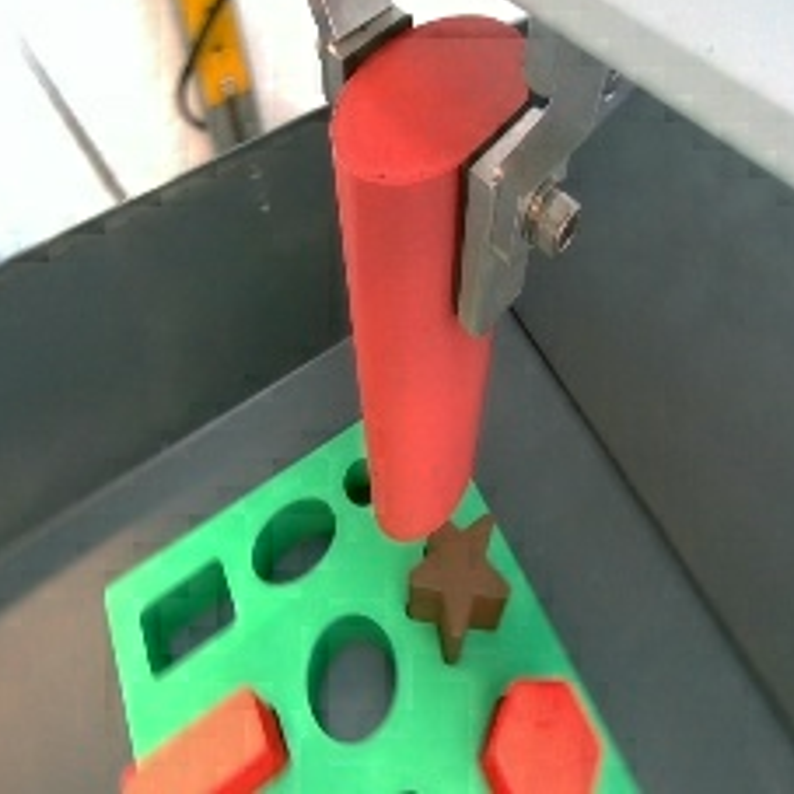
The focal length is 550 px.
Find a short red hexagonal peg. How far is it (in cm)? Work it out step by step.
Location: (540, 739)
Edge pixels: (487, 736), (596, 736)
Size in the image = 596 - 487 = 109 px
True size ≈ 5.0 cm
Distance from the camera = focal length * true size / size in the image = 550 * 5.0 / 109 = 25.2 cm
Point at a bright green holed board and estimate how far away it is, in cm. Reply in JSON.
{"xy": [274, 638], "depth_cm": 32.3}
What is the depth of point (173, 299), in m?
0.386
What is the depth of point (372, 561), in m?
0.343
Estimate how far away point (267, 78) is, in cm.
45.3
